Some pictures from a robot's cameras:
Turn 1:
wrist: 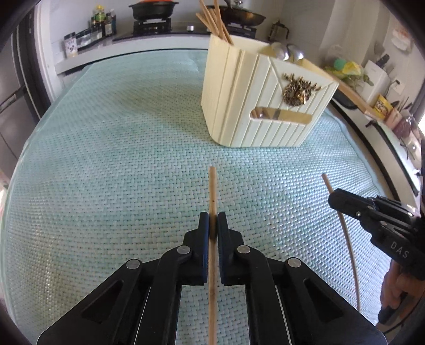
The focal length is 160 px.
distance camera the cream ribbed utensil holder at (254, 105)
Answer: About 159 mm.
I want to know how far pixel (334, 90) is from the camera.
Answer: About 145 mm.
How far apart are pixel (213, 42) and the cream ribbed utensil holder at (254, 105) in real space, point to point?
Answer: About 104 mm.
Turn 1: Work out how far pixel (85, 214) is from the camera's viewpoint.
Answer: About 134 mm.
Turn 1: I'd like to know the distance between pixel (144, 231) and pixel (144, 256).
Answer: About 24 mm.
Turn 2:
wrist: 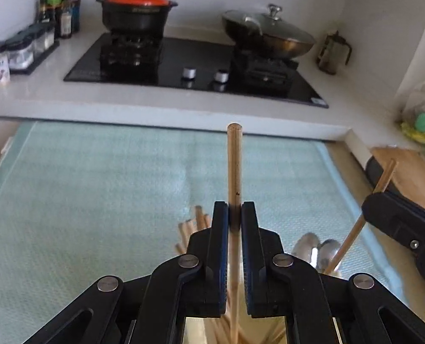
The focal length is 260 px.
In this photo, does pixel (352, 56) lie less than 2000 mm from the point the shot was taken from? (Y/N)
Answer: Y.
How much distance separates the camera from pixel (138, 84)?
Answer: About 602 mm.
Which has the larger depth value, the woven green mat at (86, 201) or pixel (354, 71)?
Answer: Pixel (354, 71).
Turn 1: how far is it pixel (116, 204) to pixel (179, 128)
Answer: About 133 mm.
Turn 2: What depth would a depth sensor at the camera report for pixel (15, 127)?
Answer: About 497 mm.
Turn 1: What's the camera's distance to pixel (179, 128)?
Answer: About 222 mm.
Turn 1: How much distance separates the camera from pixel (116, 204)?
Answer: About 148 mm.
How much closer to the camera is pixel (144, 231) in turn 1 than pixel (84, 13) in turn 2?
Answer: 674 mm.
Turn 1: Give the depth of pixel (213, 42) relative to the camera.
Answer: About 156 mm.
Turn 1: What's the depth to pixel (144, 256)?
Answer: About 126 mm.
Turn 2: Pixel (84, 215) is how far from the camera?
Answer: About 392 mm.
